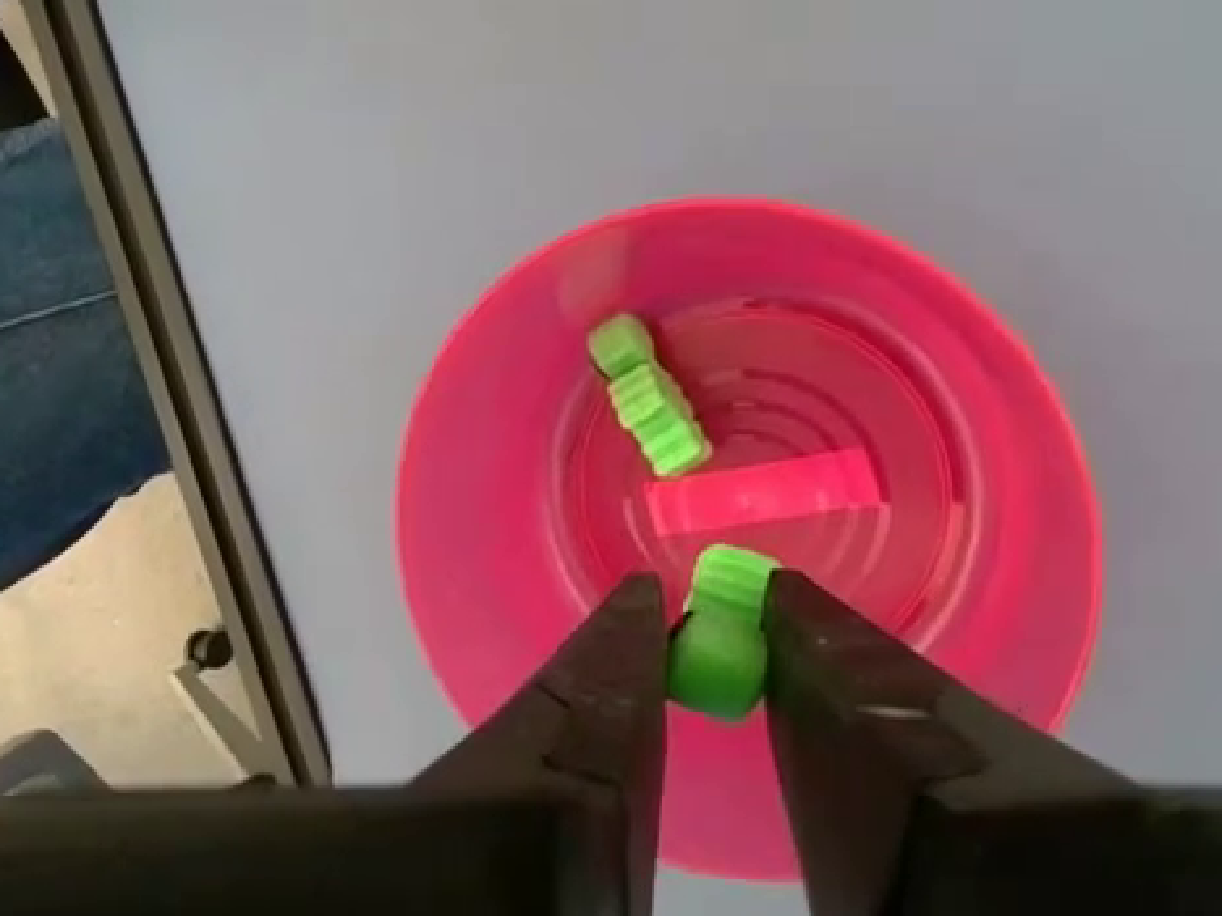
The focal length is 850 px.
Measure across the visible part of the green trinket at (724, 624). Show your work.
Actual size ≈ 2.2 cm
Opposite edges: (711, 716), (735, 547)
Apparent size = √((735 − 711)² + (716 − 547)²) = 171 px
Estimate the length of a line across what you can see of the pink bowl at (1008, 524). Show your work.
Actual size ≈ 11.2 cm
Opposite edges: (404, 458), (1084, 464)
Apparent size = √((1084 − 404)² + (464 − 458)²) = 680 px
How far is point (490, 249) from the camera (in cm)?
18.7
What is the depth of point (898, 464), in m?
0.167
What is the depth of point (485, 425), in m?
0.165
